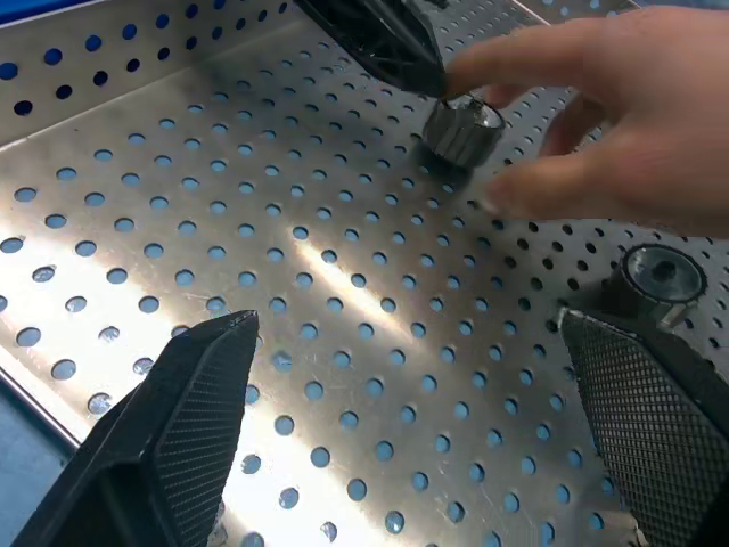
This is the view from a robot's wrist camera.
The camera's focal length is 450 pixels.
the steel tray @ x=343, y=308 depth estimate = 18.2cm.
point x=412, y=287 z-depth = 19.8cm.
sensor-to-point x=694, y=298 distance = 20.2cm.
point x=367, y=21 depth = 19.0cm.
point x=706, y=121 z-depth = 12.0cm.
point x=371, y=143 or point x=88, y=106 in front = Point x=88, y=106.
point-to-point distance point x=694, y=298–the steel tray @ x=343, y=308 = 15.9cm.
